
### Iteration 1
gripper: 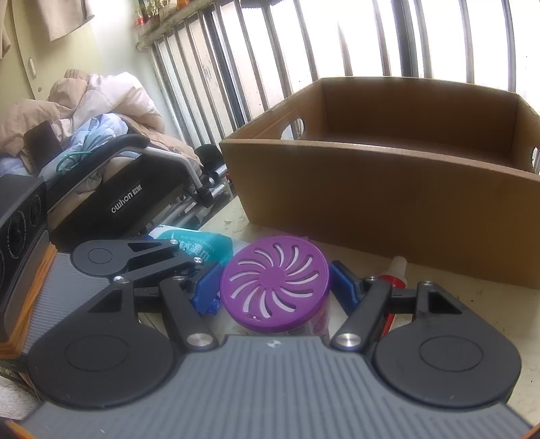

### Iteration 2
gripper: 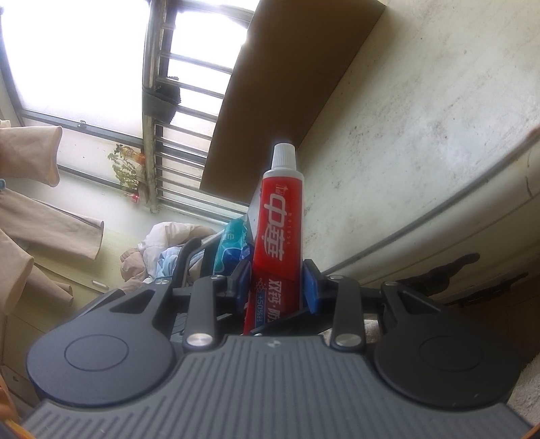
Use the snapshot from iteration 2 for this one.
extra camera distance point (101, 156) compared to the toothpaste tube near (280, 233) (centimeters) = 139.8
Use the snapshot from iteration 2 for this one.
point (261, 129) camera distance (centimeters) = 34.8
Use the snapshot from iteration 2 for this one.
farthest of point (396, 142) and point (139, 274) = point (139, 274)
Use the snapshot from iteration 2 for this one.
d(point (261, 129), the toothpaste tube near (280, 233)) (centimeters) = 25.5
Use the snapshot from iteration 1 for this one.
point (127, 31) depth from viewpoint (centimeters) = 118.8
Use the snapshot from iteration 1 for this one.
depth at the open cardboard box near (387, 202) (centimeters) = 21.0
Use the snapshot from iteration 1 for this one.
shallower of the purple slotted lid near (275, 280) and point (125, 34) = purple slotted lid near (275, 280)
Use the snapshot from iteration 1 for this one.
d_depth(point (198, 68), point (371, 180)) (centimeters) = 94.2
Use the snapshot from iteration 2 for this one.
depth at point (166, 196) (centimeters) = 177.6
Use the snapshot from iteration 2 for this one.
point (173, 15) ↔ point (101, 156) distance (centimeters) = 127.9
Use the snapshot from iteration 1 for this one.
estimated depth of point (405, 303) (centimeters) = 7.9
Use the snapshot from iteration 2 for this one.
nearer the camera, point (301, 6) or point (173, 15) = point (301, 6)
